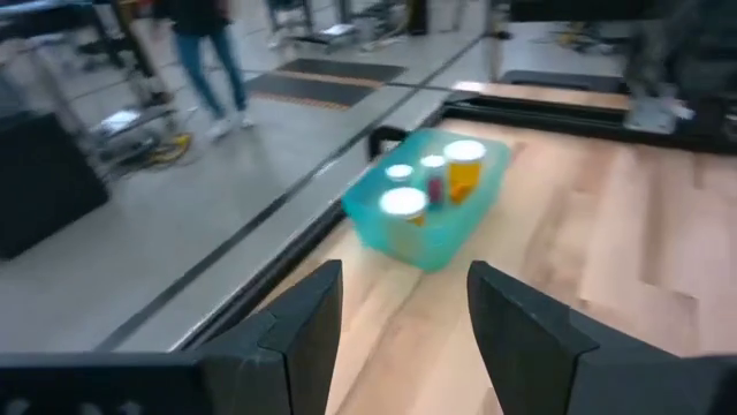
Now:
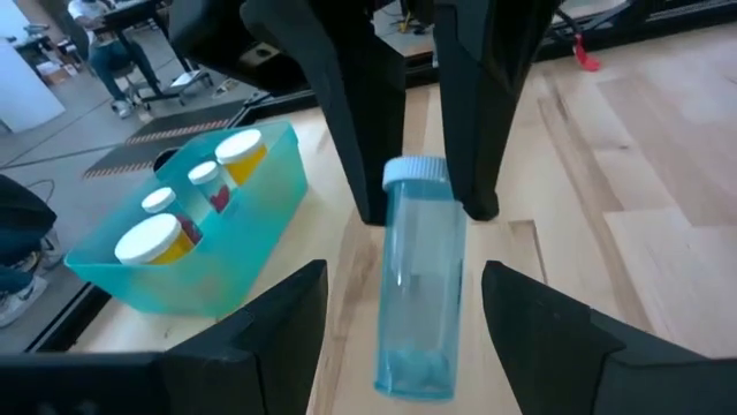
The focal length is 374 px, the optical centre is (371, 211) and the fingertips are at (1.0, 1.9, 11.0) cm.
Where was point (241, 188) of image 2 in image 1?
[472, 191]
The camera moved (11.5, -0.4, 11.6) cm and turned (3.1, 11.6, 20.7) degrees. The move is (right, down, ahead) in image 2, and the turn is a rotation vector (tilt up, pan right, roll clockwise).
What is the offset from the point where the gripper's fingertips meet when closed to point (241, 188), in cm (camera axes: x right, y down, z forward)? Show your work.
Same point in image 1: (472, 191)
Lens distortion: small
Without the rotation = (472, 191) rotated by (-3.1, -11.6, -20.7) degrees = (386, 191)
Shift in x = 386 - 241 = 145 px
Pixels from centre = 386 - 371 = 15 px
Depth = (focal length * move right - pixels from centre * move ahead) / shift = (374 * 11.5 - 15 * 11.6) / 145 = (4301 - 174) / 145 = 4127 / 145 = 28.5 cm
Right of the camera = (x - centre x) * depth / focal length = (241 - 371) * 28.5 / 374 = -9.9 cm
Down from the camera = (y - centre y) * depth / focal length = (188 - 211) * 28.5 / 374 = -1.8 cm
From the fingertips = (right, down, depth) - fingertips = (-9.9, -1.8, 28.5) - (1.0, 1.9, 11.0) = (-10.9, -3.7, 17.5) cm
Would the fingertips close on that exact spot? no
